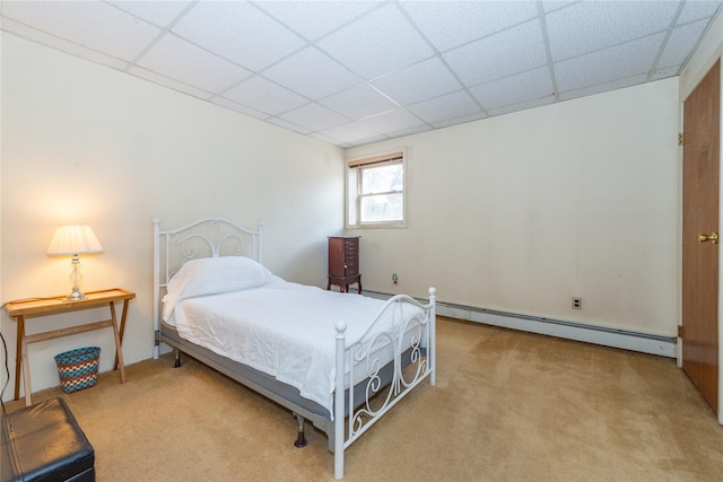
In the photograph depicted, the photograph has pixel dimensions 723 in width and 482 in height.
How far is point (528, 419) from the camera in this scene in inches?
76.0

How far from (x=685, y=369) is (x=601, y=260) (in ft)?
3.41

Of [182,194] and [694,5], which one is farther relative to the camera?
[182,194]

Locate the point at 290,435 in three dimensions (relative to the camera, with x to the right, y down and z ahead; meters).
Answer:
(-0.41, 1.12, 1.79)

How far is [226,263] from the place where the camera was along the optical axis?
9.66 feet

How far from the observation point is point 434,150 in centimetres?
411

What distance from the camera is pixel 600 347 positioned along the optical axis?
9.94 ft

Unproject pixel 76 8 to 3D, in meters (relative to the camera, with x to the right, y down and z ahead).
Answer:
(-1.70, -1.38, 1.86)

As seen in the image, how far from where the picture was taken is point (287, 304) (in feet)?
8.17

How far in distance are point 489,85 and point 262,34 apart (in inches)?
78.3

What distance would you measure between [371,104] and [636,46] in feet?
7.00

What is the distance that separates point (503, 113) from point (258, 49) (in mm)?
2670

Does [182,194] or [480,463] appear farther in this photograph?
[182,194]

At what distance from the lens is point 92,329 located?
2.41m

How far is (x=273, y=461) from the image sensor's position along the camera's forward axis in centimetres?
159

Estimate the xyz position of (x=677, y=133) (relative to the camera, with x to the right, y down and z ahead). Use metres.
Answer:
(2.72, -0.93, 2.70)

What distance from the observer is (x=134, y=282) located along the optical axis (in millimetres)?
2734

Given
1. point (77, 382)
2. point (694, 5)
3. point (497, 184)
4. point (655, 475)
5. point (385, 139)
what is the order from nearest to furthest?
point (655, 475) < point (694, 5) < point (77, 382) < point (497, 184) < point (385, 139)

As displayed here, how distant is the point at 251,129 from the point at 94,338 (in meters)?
2.49

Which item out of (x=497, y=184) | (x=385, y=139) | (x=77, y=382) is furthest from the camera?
(x=385, y=139)

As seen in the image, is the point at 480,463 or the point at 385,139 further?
the point at 385,139

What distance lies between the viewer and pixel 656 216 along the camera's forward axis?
280 centimetres

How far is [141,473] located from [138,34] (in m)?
2.62
